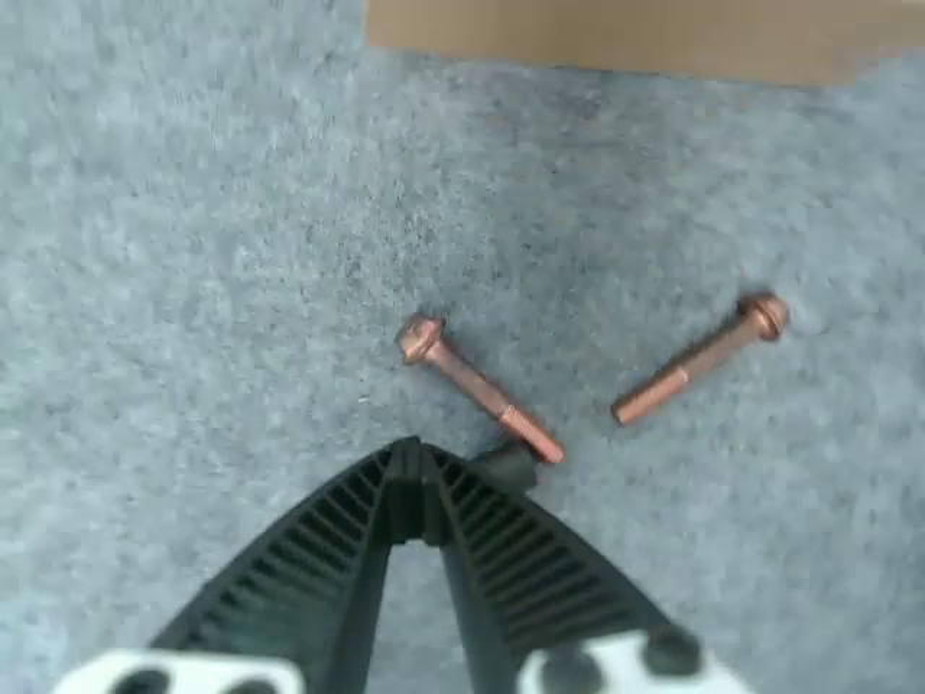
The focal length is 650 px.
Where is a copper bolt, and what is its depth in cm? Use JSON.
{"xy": [762, 318], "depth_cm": 24.3}
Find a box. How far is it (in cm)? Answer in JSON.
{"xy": [785, 42], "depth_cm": 21.9}
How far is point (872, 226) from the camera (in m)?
0.27
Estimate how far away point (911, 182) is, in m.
0.27
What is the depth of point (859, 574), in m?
0.27
